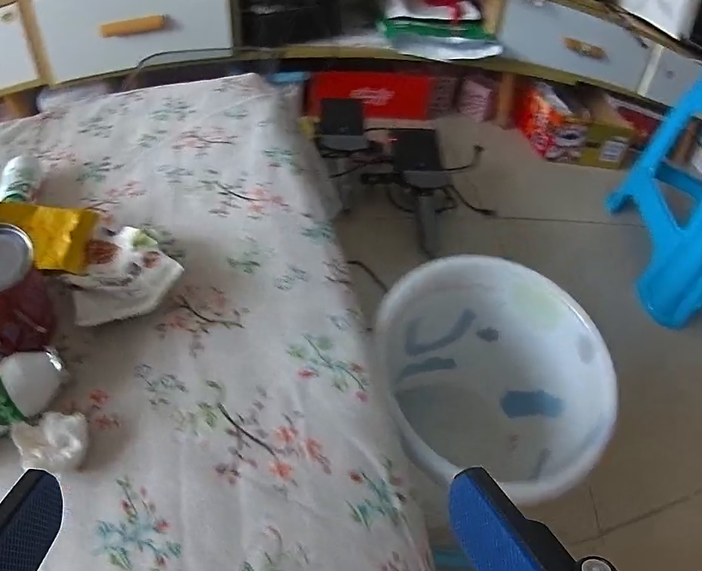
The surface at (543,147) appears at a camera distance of 41.2in.
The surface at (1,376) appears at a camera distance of 7.8in.
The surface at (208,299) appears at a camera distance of 11.4in.
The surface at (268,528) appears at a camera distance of 8.0in.
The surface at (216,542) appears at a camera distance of 7.7in.
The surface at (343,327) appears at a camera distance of 11.4in.
